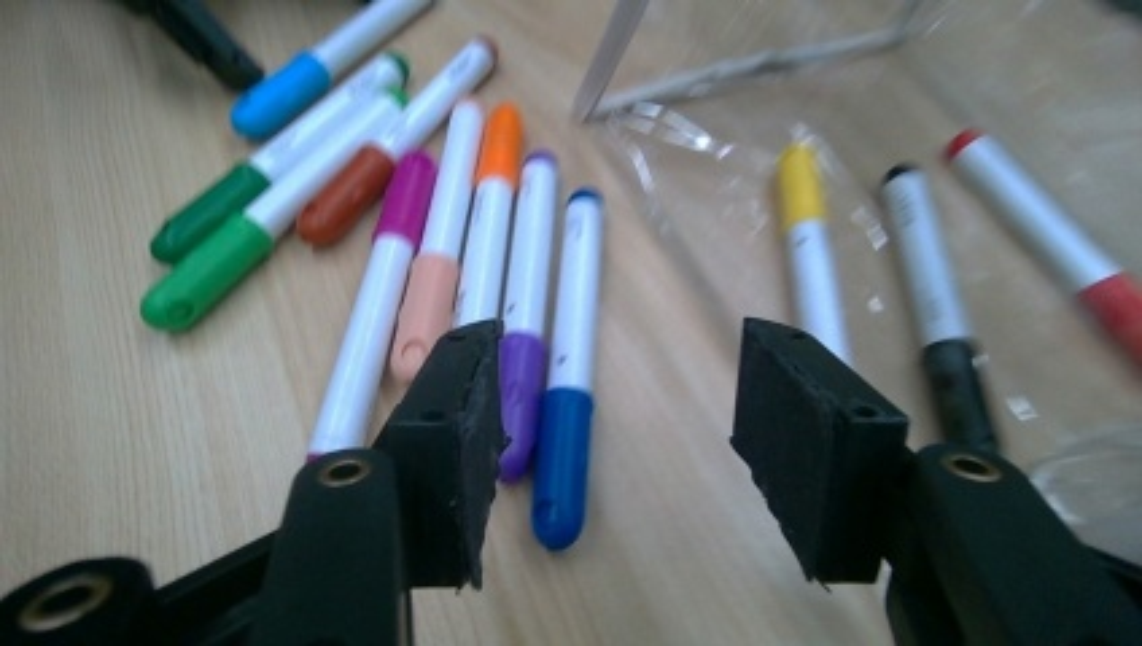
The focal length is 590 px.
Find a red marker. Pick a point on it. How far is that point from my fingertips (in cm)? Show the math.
Where the fingertips would meet: at (616, 357), depth ≈ 11.2 cm
Red marker: at (1089, 273), depth ≈ 23.6 cm
Ahead = object depth − fingertip depth = 23.6 − 11.2 = 12.4 cm
Right of the fingertips ≈ 20.2 cm
Down from the fingertips ≈ -2.7 cm
Straight-line distance = √(ahead² + right² + down²) = √(12.4² + 20.2² + (-2.7)²) = 23.9 cm
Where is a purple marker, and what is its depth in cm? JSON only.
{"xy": [529, 265], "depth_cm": 20.9}
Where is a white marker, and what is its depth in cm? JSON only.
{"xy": [354, 383], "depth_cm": 18.1}
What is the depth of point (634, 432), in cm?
19.7
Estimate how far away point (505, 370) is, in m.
0.189
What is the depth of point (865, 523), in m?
0.074
